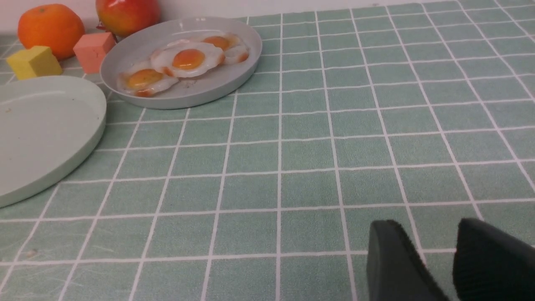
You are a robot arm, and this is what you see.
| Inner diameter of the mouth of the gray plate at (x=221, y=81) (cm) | 17.5 |
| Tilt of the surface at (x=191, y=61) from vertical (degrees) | 76 |
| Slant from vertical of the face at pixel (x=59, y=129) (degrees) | 87 |
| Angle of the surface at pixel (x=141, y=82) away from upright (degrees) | 83 |
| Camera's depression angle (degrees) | 42 |
